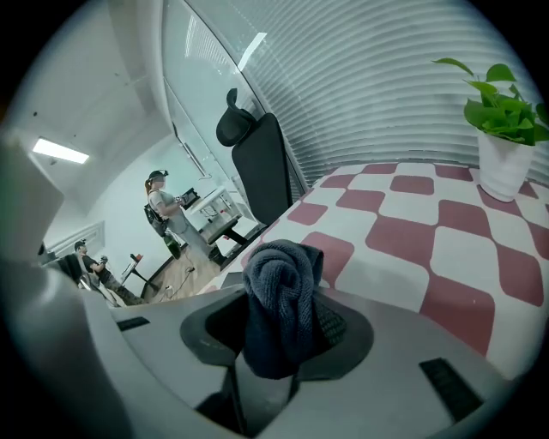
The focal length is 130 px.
Q1. Checking: how far is point (346, 251) from my camera right now?
[1] 0.298 meters [2] 0.157 meters
A1. 2

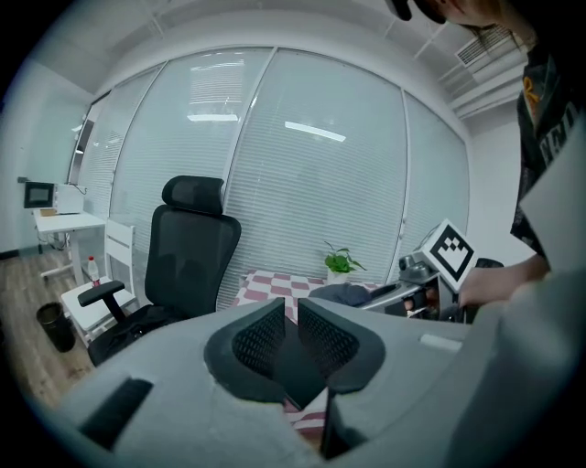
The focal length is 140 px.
Q2. Checking: how far is point (254, 119) from my camera right now?
[1] 0.312 meters [2] 0.677 meters
A2. 2

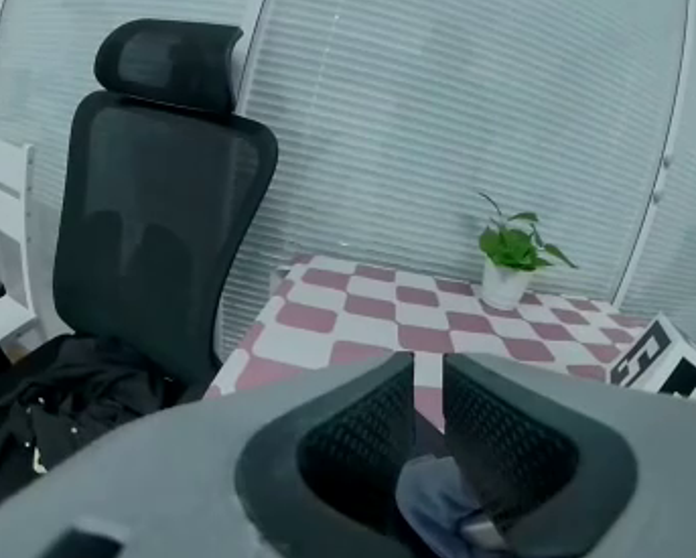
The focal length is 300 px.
Q3. Checking: how far is point (189, 341) from my camera right now?
[1] 0.616 meters [2] 0.315 meters
A3. 1

